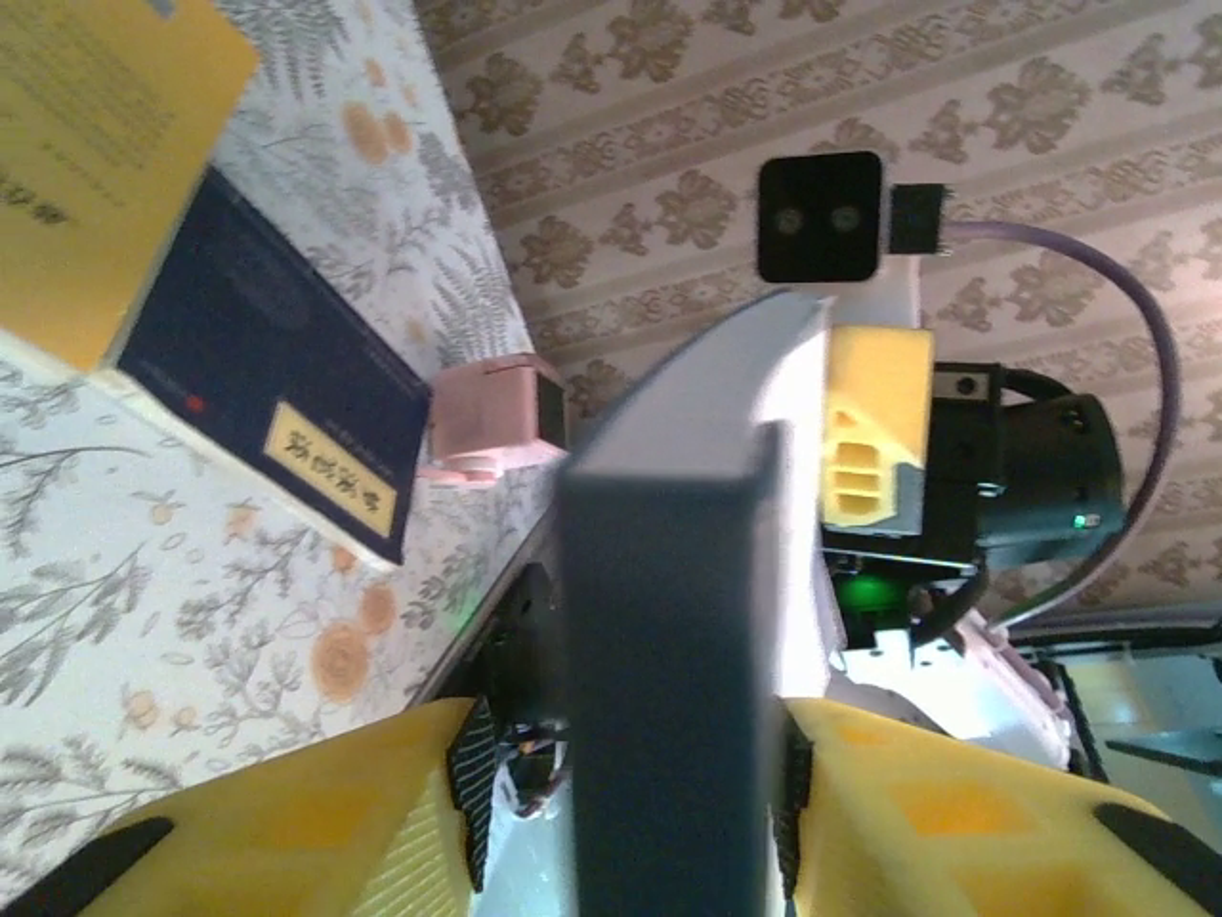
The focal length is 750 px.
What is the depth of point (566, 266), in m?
0.698
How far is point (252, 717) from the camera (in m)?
0.321
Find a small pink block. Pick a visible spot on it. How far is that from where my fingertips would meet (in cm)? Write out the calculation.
Where the fingertips would meet: at (631, 732), depth ≈ 9.4 cm
Small pink block: at (493, 411), depth ≈ 46.3 cm
Forward = object depth - fingertip depth = 46.3 - 9.4 = 36.9 cm
Right of the fingertips ≈ -7.9 cm
Down from the fingertips ≈ -6.4 cm
Distance = sqrt(forward^2 + right^2 + down^2) = sqrt(36.9^2 + (-7.9)^2 + (-6.4)^2) = 38.3 cm
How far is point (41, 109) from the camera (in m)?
0.266
